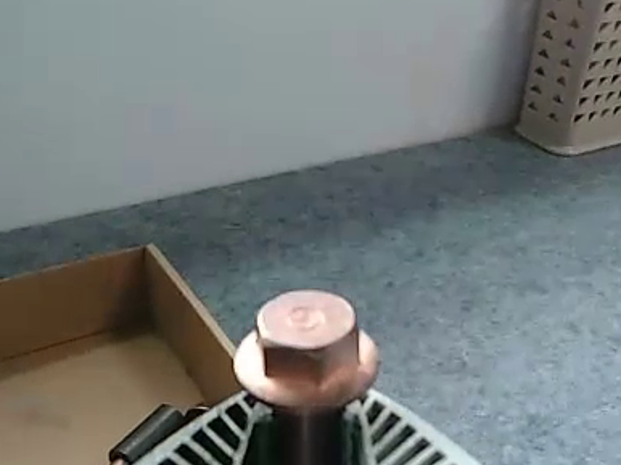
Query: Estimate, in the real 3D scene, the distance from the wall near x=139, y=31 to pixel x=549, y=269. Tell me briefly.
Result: About 30.9 centimetres apart.
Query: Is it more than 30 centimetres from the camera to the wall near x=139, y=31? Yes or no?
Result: yes
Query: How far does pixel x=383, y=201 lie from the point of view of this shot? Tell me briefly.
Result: 55.5 centimetres or so.
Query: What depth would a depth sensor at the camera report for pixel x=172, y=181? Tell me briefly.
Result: It's about 53.5 centimetres away.
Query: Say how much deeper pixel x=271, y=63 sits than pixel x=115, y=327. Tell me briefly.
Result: By about 12.9 centimetres.
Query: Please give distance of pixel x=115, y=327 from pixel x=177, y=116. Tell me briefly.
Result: Around 17.3 centimetres.
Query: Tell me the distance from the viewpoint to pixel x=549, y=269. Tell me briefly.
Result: The camera is 48.7 centimetres from pixel x=549, y=269.
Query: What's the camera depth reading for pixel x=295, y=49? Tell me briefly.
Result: Close to 53.7 centimetres.
